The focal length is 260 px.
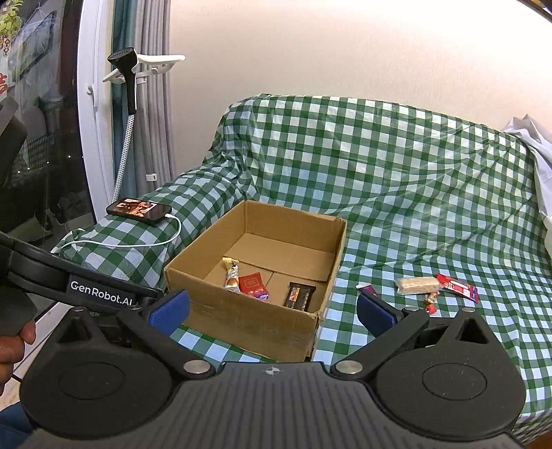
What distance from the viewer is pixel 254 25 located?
0.795 m

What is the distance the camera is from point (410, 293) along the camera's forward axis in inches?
21.50

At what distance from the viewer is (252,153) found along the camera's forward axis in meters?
0.853

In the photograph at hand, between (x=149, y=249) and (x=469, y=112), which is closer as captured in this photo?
(x=149, y=249)

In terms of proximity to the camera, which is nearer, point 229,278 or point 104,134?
point 229,278

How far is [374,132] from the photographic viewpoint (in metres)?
0.738

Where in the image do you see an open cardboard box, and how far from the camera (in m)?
(248, 321), 0.390 m

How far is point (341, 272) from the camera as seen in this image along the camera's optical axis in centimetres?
63.8

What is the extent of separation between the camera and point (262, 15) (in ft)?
2.510

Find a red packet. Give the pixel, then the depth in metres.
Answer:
(253, 283), 0.529 metres

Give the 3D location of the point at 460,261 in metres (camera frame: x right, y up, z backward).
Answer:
(0.579, -0.096, -0.644)

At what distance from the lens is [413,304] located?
1.714ft

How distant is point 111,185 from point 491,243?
5.233ft

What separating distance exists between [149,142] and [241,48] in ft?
1.752

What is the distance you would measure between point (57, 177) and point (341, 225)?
1.401m

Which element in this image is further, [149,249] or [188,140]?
[188,140]

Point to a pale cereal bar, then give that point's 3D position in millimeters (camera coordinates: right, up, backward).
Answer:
(417, 285), at (345, -130, -540)

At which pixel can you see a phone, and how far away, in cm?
[140,209], 52.7 cm

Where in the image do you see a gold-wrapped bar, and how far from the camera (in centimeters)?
(232, 275), 52.8 centimeters

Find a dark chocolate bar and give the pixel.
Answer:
[300,295]

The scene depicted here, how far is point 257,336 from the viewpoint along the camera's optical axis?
397mm

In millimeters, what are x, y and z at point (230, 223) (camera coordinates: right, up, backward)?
(-108, 19, -636)

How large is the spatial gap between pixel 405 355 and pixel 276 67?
1.041 meters
